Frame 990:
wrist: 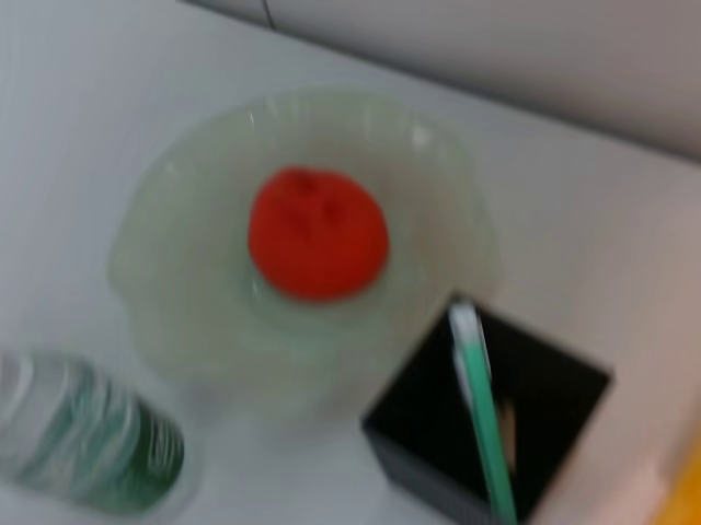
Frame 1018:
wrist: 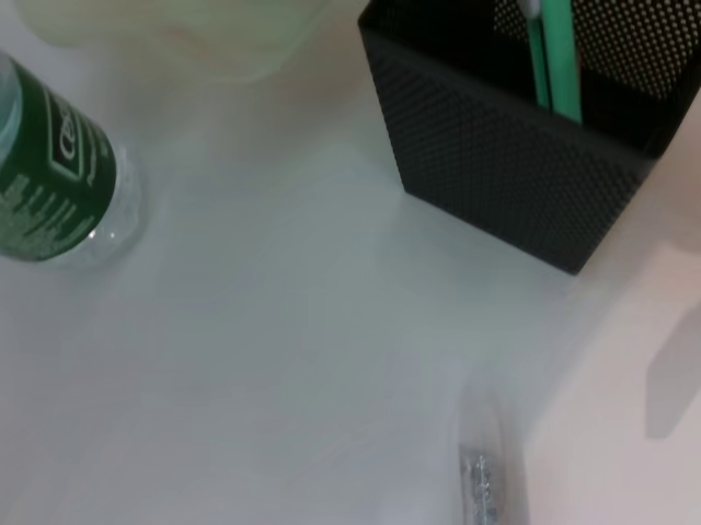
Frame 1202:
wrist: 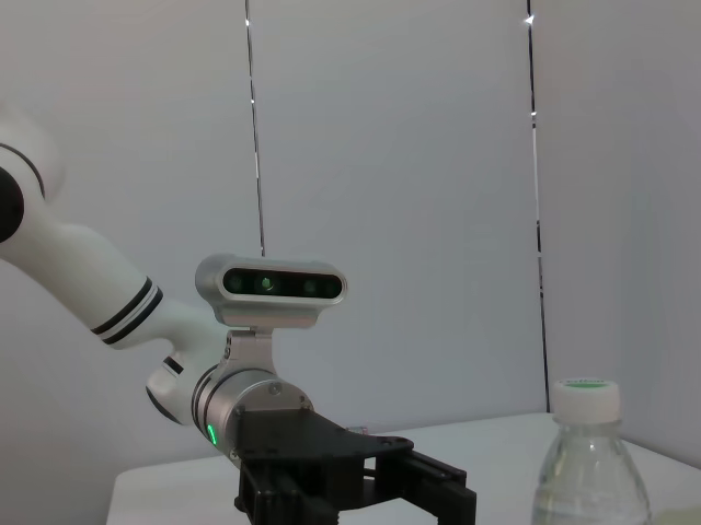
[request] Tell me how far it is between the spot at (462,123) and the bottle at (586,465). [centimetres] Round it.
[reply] 66 cm
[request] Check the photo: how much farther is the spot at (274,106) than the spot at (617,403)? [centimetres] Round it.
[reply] 52 cm
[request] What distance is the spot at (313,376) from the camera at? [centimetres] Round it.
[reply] 89 cm
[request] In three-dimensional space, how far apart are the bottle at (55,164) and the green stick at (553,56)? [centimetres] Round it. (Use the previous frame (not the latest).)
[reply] 15 cm
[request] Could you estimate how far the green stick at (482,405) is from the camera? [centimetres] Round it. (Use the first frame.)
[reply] 26 cm
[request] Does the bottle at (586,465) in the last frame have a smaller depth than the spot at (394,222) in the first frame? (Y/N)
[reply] Y
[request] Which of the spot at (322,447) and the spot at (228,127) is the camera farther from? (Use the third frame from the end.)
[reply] the spot at (228,127)
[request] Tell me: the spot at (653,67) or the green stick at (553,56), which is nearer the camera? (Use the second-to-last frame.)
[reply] the green stick at (553,56)
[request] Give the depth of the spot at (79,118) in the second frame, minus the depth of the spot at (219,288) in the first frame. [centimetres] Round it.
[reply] -18 cm
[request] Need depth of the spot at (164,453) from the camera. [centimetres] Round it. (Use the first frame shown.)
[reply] 32 cm
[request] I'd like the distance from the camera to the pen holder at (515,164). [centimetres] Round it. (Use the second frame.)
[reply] 17 cm
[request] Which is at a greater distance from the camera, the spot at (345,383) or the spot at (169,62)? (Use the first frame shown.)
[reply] the spot at (169,62)
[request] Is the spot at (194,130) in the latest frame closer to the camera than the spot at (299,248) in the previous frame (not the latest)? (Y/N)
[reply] N
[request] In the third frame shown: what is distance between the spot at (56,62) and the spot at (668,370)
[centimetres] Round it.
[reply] 79 cm
